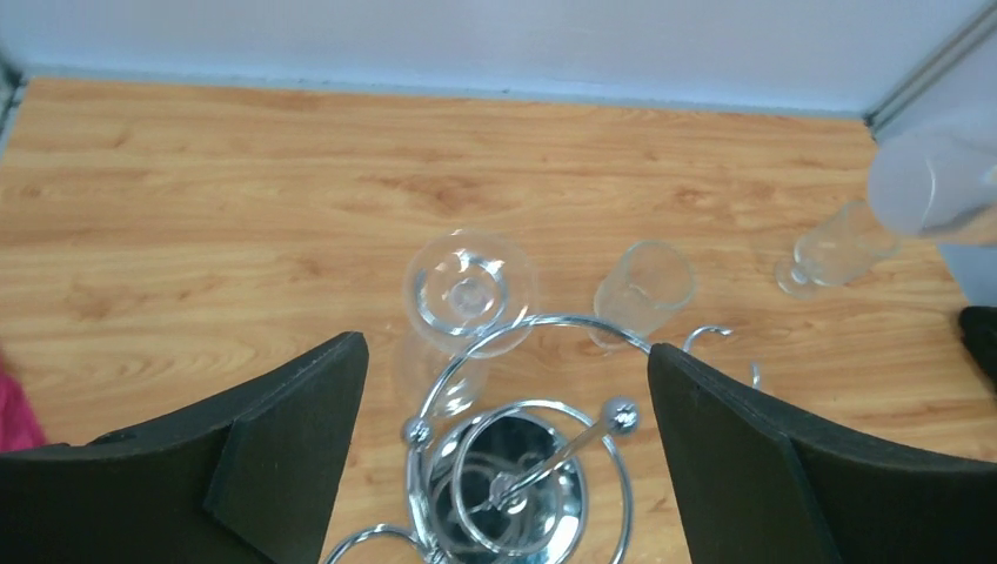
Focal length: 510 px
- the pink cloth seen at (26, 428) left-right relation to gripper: Left.
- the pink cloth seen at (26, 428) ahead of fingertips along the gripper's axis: 76 millimetres.
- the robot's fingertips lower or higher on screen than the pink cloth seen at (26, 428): Higher.
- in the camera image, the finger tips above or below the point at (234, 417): Above.
